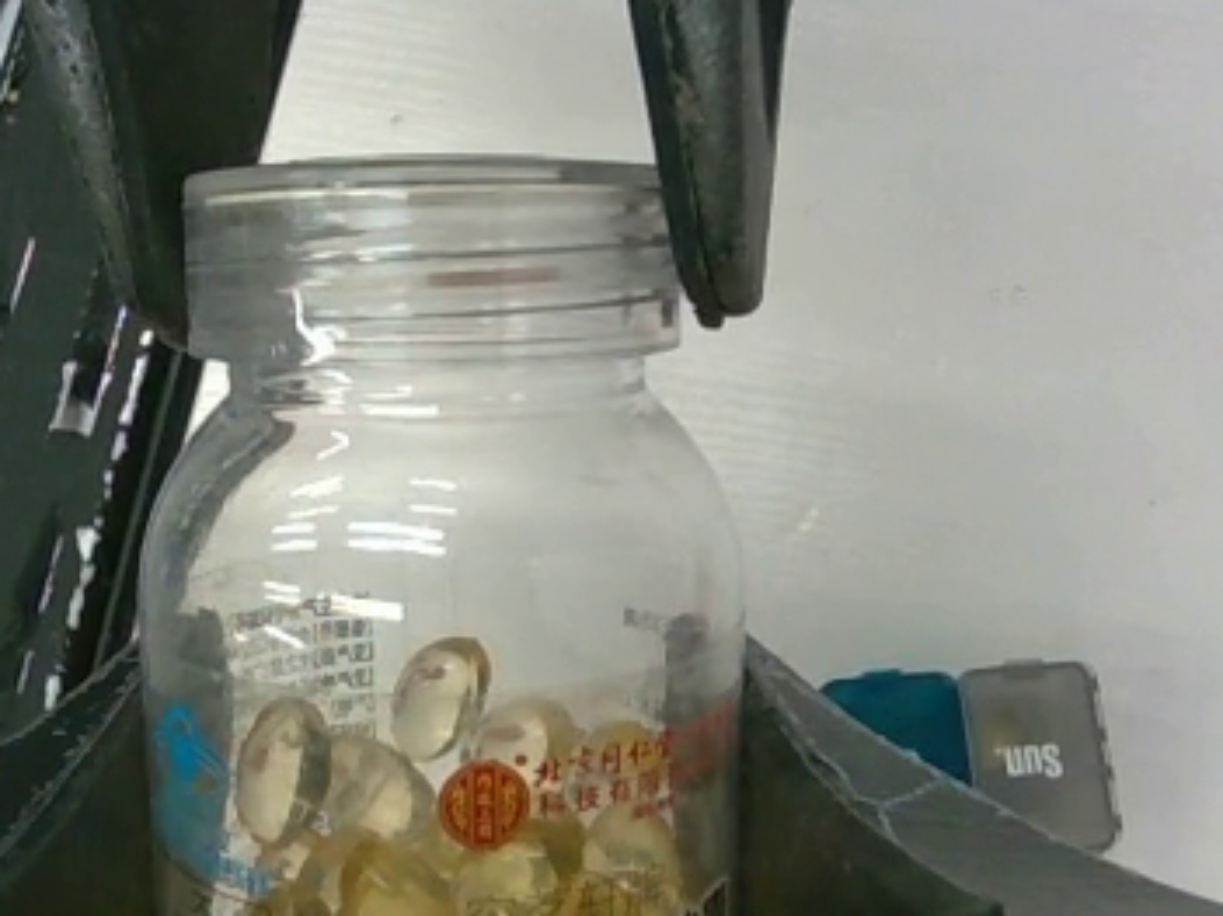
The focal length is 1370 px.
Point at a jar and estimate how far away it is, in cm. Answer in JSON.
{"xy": [444, 614], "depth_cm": 9.4}
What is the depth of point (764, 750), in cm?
10.9
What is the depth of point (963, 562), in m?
0.31
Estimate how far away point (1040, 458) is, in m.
0.31
